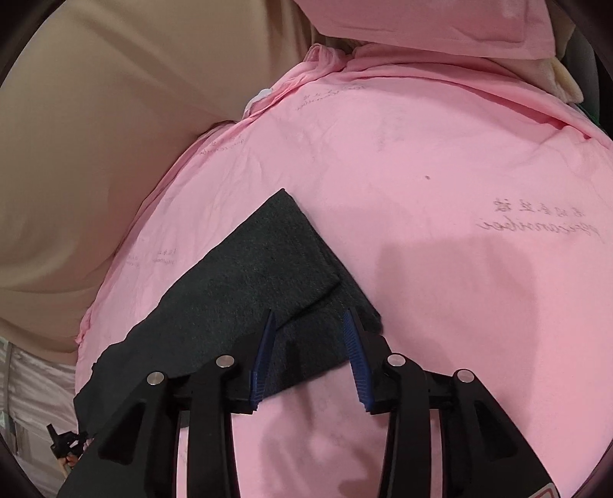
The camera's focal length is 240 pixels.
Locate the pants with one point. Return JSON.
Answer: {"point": [245, 276]}
